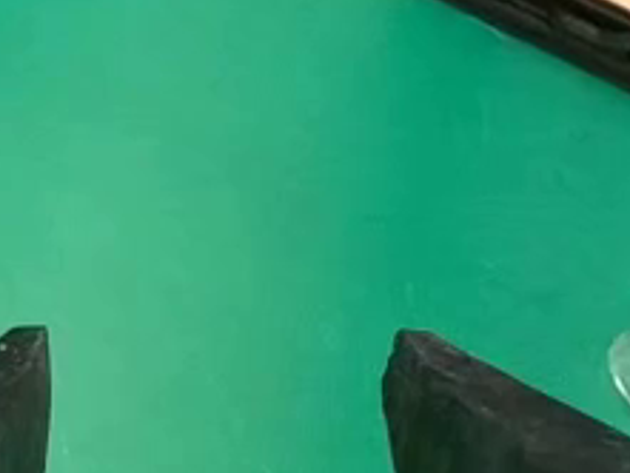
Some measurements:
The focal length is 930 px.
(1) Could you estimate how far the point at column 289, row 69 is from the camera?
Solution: 0.590 m
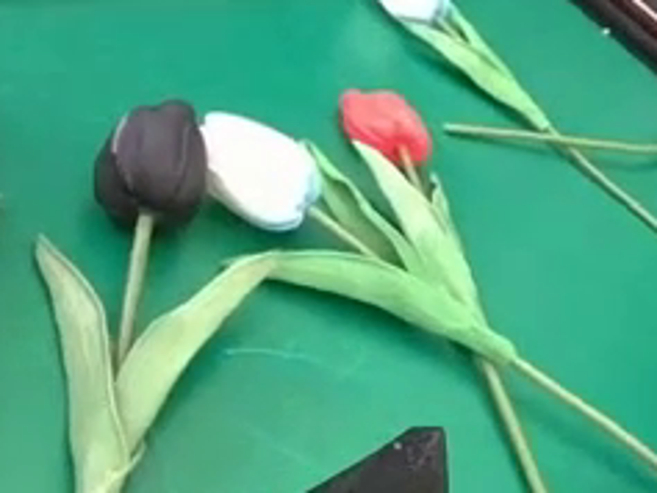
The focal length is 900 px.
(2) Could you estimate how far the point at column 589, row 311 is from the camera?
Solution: 0.404 m
